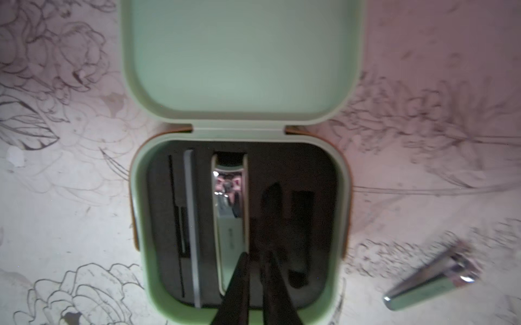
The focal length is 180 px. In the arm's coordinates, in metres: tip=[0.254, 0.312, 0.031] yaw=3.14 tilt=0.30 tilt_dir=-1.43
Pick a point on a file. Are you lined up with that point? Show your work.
File: at (193, 225)
Where the gripper would land: (258, 252)
Error right in the picture ≈ -0.034 m
Error up in the picture ≈ 0.017 m
Picture right, in the arm's axes = (cos(yaw), sin(yaw)) = (cos(3.14), sin(3.14)) = (-1.000, 0.002)
Picture up, in the arm's axes = (-sin(yaw), cos(yaw)) = (-0.002, -1.000)
Move = error right × picture right + error up × picture up = -0.034 × (-1.000, 0.002) + 0.017 × (-0.002, -1.000) = (0.034, -0.017) m
Target = tip + move = (0.254, 0.312) + (0.034, -0.017) = (0.288, 0.295) m
Distance to move = √(0.034² + (-0.017)²) = 0.038 m
Lined up (within 0.02 m)? 0.038 ≥ 0.02, so no
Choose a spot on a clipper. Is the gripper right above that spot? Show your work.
Clipper: at (231, 225)
Where the gripper would land: (258, 252)
Error right in the picture ≈ -0.014 m
Error up in the picture ≈ 0.017 m
Picture right, in the arm's axes = (cos(yaw), sin(yaw)) = (cos(3.14), sin(3.14)) = (-1.000, 0.002)
Picture up, in the arm's axes = (-sin(yaw), cos(yaw)) = (-0.002, -1.000)
Move = error right × picture right + error up × picture up = -0.014 × (-1.000, 0.002) + 0.017 × (-0.002, -1.000) = (0.014, -0.017) m
Target = tip + move = (0.254, 0.312) + (0.014, -0.017) = (0.268, 0.295) m
Distance to move = √(0.014² + (-0.017)²) = 0.022 m
Lined up (within 0.02 m)? 0.022 ≥ 0.02, so no
